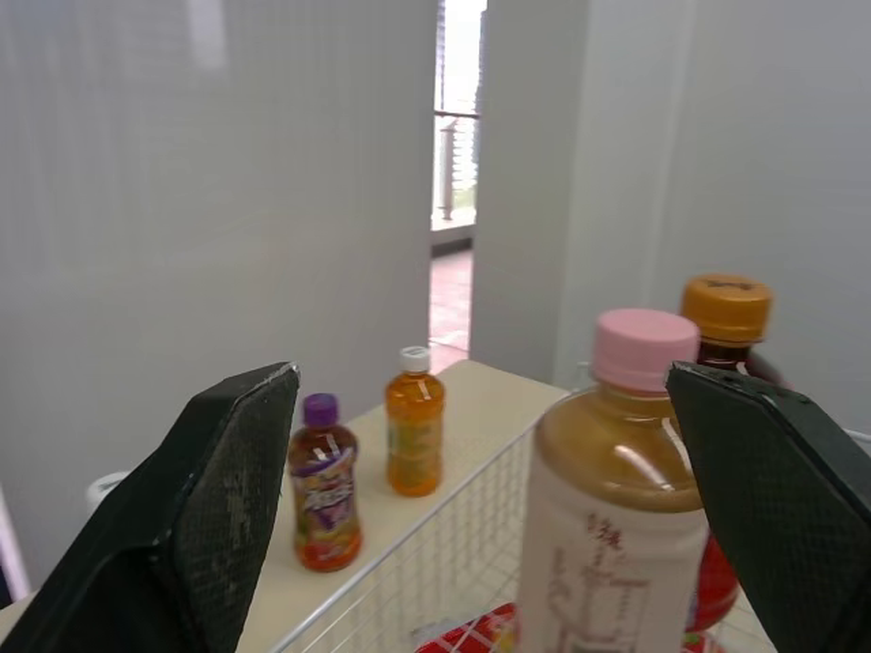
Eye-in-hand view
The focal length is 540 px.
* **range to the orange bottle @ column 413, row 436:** 53.3 cm.
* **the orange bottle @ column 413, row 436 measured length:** 15.9 cm.
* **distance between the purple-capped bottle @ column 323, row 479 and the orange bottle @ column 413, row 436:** 12.2 cm.
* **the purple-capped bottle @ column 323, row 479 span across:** 5.2 cm.
